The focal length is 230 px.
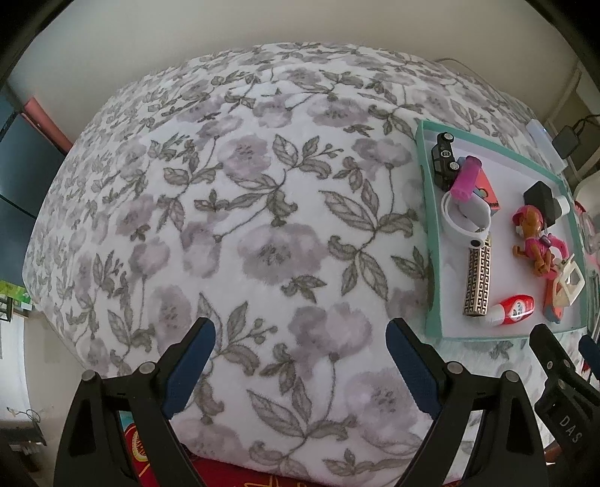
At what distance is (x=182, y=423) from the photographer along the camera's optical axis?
0.532ft

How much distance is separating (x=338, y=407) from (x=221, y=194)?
0.237 m

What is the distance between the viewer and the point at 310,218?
0.698ft

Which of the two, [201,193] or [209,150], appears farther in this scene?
[209,150]

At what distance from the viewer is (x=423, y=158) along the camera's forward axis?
199mm

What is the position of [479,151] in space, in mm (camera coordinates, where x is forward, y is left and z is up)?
(206, -234, 138)

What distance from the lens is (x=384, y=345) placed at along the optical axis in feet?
0.563

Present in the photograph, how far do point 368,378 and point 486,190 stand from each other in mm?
223

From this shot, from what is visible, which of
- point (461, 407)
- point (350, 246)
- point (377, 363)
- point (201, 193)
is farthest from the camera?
point (201, 193)

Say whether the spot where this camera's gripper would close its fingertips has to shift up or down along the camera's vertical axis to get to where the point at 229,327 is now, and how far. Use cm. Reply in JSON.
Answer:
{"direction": "down", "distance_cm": 2.7}

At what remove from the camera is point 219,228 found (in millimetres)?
220

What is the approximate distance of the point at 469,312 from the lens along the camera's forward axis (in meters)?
0.157

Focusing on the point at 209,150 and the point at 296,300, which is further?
the point at 209,150

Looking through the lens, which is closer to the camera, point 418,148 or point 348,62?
point 418,148

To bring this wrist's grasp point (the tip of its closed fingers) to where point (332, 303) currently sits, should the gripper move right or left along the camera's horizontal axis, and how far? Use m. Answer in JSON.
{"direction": "right", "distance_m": 0.028}

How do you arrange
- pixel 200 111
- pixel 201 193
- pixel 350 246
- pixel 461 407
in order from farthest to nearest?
1. pixel 200 111
2. pixel 201 193
3. pixel 350 246
4. pixel 461 407

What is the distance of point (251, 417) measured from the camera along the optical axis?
162mm

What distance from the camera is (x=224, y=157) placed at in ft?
0.817

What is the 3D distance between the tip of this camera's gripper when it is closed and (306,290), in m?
0.063

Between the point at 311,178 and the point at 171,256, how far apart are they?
167 mm

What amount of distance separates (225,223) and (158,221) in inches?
3.69

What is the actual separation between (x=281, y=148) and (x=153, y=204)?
17.2cm

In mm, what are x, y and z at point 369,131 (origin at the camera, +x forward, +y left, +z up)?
(238, -84, 151)

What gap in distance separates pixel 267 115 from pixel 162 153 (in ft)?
0.534

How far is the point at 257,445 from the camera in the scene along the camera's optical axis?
15.2 cm

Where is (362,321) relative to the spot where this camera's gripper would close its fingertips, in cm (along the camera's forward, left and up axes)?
(5.0, -5.2, -1.9)

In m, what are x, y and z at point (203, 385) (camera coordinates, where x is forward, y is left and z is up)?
(0.175, 0.088, -0.118)
